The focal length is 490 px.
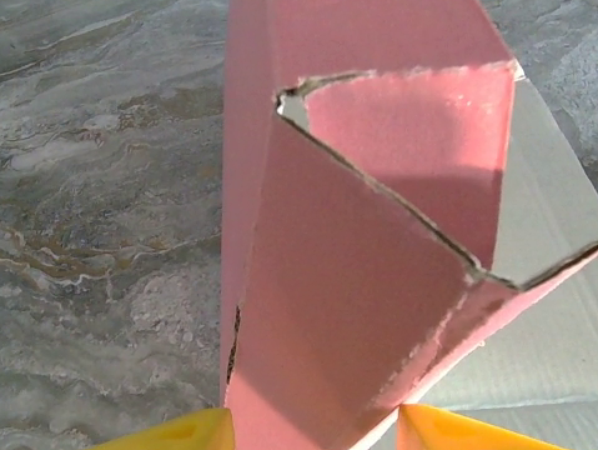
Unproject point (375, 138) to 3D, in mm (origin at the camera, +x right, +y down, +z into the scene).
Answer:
(9, -11, 61)

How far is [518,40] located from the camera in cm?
33.7

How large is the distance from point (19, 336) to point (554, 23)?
38.8cm

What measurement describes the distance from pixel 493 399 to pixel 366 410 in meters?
0.116

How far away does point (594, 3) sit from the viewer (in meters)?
0.381

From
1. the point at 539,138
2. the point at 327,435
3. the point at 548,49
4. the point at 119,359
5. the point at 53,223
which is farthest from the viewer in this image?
the point at 548,49

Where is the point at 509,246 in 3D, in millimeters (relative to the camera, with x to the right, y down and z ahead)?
(96, 10, 221)

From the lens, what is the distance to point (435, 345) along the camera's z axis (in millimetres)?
66

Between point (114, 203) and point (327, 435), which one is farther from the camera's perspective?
point (114, 203)

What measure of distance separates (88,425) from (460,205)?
15.1cm

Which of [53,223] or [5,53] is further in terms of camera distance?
[5,53]

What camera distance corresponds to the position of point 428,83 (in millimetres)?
59

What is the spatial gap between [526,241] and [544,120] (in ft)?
0.319

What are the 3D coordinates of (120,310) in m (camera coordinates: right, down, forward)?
(-0.069, 0.033, 0.189)

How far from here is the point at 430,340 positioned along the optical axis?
66 mm

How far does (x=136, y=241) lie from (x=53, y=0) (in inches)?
8.47

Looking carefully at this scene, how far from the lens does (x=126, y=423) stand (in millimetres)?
163

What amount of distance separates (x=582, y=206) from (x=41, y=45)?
12.39 inches

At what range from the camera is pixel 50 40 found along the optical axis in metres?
0.300

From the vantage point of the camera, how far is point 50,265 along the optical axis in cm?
20.0

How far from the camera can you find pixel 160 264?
0.669 feet

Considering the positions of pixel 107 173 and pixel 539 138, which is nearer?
pixel 107 173

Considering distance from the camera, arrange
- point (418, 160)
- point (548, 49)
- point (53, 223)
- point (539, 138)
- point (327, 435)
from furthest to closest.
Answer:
point (548, 49), point (539, 138), point (53, 223), point (327, 435), point (418, 160)
